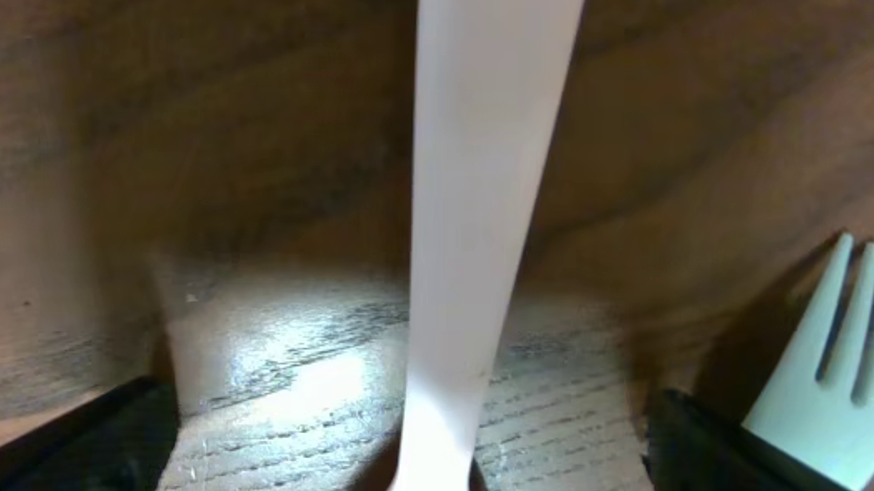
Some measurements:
- move needed by the fingertips to reach the white plastic fork seen at (x=831, y=405), gripper frame
Measure in cm. Digits only. Positive means right and up and forward.
= 6.9, 0.9, -0.5
